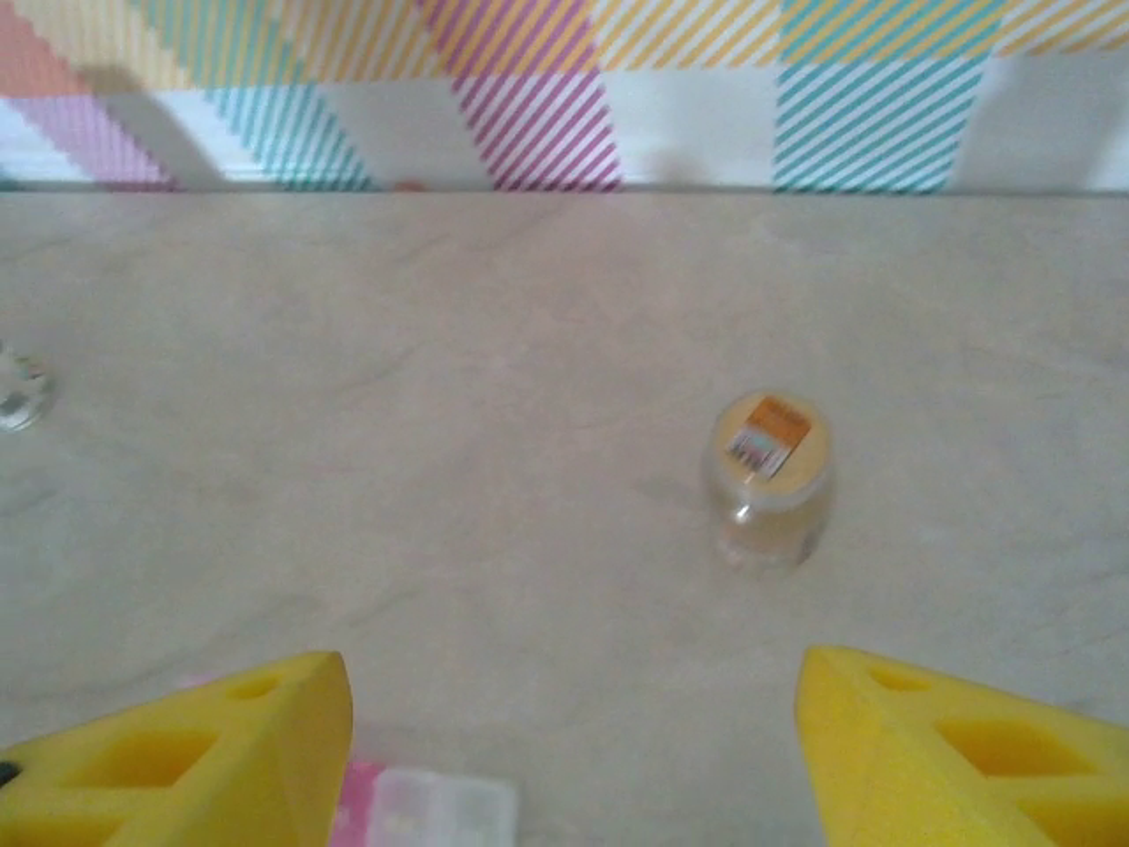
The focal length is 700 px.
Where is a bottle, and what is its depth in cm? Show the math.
Position in the image: (766, 463)
Opposite edges: (706, 480), (831, 480)
Apparent size = 831 - 706 = 125 px
Real size ≈ 4.3 cm
Depth = focal length · real size / apparent size = 700 · 4.3 / 125 = 24.1 cm
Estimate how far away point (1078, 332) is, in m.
0.317
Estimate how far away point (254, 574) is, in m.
0.367
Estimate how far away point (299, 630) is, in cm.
34.8
